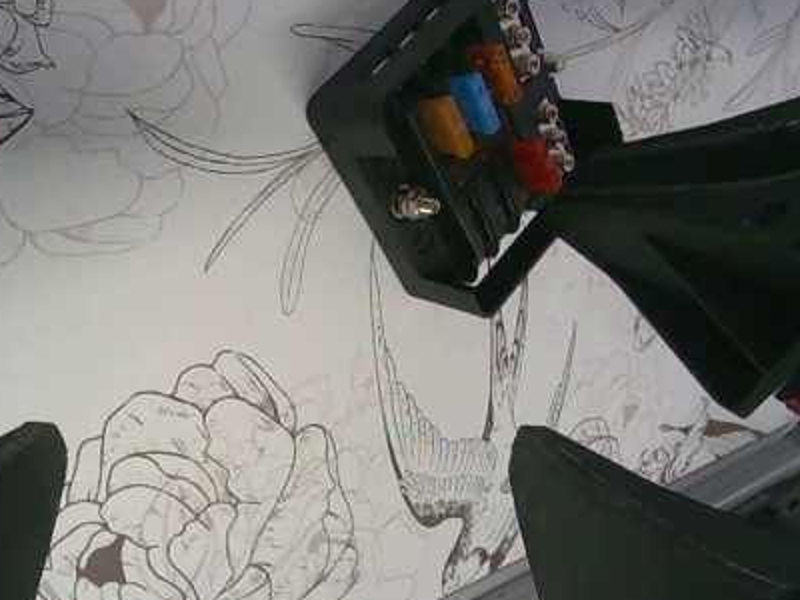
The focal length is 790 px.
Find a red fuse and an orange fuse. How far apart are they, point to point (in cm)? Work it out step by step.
Red fuse: at (537, 171), depth: about 24.4 cm
Orange fuse: at (493, 61), depth: about 23.0 cm
Gap in the image plane: about 3.4 cm
Depth gap = 24.4 - 23.0 = 1.4 cm
Distance = sqrt(gap in the image plane^2 + depth gap^2) = sqrt(3.4^2 + 1.4^2) = 3.7 cm
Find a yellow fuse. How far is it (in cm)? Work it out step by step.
Location: (453, 141)
Opposite edges: (435, 98), (458, 157)
Size in the image = sqrt((458 - 435)^2 + (157 - 98)^2) = 63 px
Physical size: about 1.8 cm
Depth = focal length * physical size / size in the image = 790 * 1.8 / 63 = 22.6 cm
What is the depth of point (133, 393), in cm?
21.9
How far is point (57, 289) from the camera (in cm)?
19.8
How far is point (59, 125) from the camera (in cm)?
18.8
